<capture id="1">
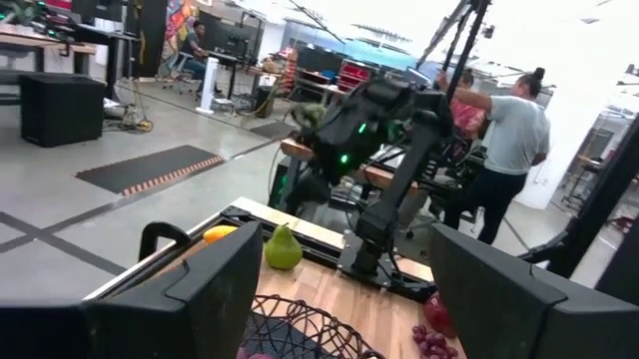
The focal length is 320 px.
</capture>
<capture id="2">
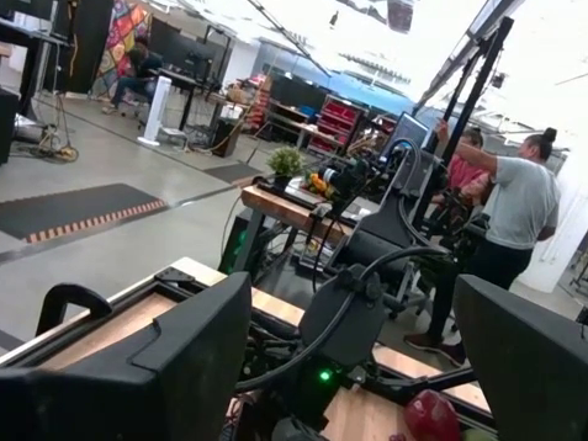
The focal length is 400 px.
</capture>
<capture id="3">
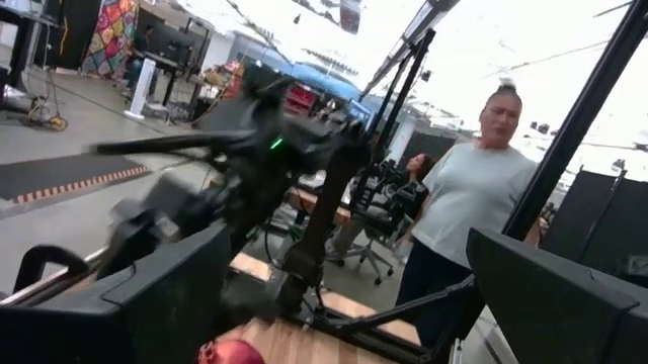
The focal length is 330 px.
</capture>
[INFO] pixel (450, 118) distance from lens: 4.96m
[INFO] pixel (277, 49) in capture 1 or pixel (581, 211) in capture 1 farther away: pixel (277, 49) in capture 1
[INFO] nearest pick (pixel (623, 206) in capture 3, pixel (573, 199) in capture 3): pixel (623, 206) in capture 3
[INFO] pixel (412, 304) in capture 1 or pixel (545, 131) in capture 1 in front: pixel (412, 304) in capture 1
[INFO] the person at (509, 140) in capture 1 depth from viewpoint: 2.15m
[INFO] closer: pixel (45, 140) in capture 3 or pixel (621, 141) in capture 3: pixel (45, 140) in capture 3
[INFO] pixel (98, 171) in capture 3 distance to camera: 2.89m
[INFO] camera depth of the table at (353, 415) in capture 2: 0.63m
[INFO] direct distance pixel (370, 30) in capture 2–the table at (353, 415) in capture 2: 5.48m
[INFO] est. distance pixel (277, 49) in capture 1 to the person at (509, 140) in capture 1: 4.48m
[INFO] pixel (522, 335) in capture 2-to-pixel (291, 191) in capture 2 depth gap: 1.91m
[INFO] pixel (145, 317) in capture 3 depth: 0.06m
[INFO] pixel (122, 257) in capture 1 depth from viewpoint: 1.87m
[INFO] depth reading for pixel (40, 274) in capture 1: 1.60m
